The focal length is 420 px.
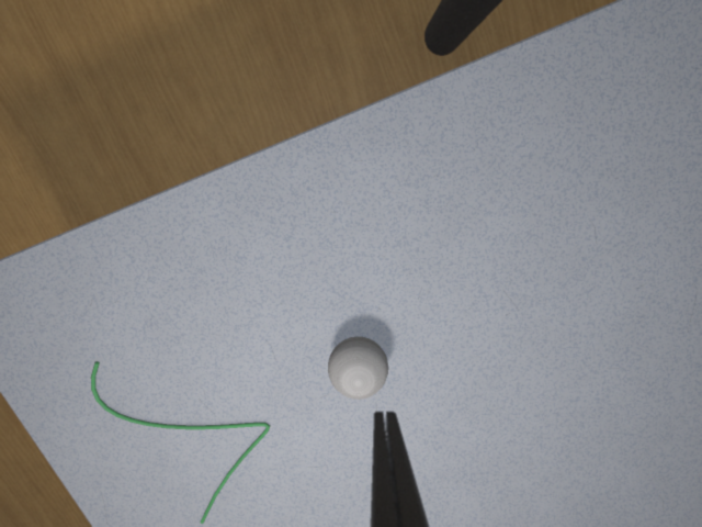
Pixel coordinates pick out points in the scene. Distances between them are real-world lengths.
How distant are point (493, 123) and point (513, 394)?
31.4 cm

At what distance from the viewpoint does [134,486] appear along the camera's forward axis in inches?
21.30

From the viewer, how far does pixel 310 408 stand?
0.51 m

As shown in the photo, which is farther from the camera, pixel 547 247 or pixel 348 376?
pixel 547 247

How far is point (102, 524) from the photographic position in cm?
55.7

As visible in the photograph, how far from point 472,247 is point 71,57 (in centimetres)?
112.0

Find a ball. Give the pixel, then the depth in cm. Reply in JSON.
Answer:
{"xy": [358, 368], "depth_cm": 42.4}

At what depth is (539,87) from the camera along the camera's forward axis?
0.41 m

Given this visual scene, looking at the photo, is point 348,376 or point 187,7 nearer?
point 348,376

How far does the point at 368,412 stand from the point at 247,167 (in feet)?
1.05

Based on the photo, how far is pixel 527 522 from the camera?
549 mm

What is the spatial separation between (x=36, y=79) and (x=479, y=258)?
119.2cm

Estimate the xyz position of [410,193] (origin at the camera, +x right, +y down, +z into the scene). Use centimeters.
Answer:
(6.3, -7.4, 44.1)

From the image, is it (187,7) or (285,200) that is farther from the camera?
(187,7)

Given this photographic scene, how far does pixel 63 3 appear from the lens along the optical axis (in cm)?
100.2

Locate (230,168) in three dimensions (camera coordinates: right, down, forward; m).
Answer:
(-0.126, -0.099, 0.436)

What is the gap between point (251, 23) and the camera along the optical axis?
3.309 feet

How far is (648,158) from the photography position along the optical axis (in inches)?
16.91
